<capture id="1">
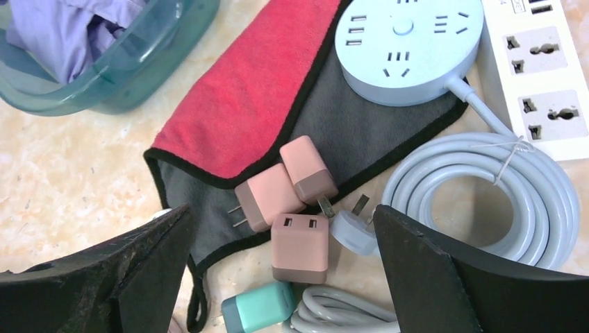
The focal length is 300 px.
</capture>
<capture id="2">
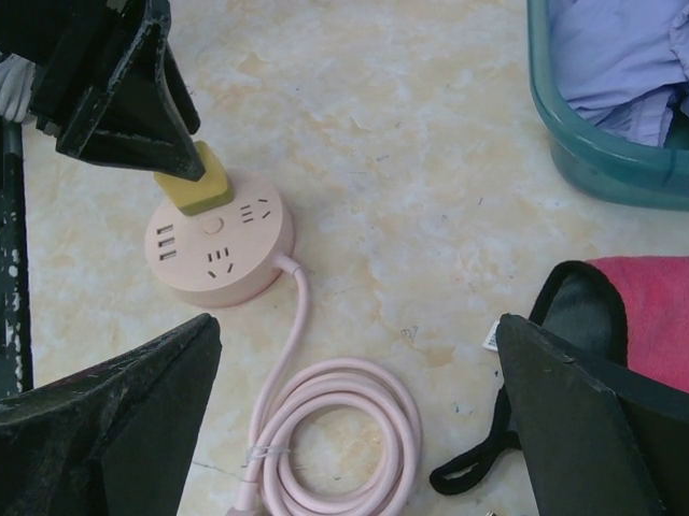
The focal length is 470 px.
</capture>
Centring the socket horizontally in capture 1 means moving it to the left.
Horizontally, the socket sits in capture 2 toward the left.
